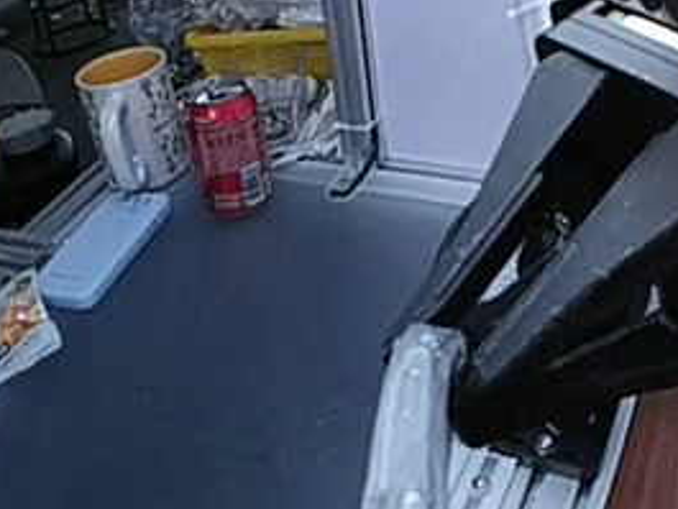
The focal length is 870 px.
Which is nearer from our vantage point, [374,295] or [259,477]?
[259,477]

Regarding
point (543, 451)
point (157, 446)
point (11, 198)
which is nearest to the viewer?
point (543, 451)

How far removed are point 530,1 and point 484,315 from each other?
1.078ft

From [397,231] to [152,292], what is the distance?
0.21 metres

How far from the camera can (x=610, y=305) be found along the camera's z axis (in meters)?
0.16

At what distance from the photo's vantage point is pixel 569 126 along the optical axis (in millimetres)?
177

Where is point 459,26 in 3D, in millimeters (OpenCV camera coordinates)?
(97, -190, 702)

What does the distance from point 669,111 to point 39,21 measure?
388.2 cm

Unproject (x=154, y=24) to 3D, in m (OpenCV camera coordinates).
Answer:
(-0.215, -0.272, 0.985)

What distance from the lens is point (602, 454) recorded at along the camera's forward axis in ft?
1.63

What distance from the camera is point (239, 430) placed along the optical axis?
560mm

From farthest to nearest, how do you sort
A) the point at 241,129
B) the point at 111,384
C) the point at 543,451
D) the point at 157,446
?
the point at 241,129 → the point at 111,384 → the point at 157,446 → the point at 543,451

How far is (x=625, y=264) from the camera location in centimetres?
15.7

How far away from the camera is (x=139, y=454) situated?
1.814ft

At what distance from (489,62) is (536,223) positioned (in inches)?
21.96

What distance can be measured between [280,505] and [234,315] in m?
0.19

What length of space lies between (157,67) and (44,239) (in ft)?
0.60

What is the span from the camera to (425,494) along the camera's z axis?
10.1 cm

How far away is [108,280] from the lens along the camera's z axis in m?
0.70

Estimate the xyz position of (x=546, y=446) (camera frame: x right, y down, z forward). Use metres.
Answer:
(0.123, 0.113, 0.498)

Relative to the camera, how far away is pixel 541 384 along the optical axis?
0.566ft

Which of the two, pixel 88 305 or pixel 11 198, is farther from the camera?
pixel 11 198

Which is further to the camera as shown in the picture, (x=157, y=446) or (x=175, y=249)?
(x=175, y=249)
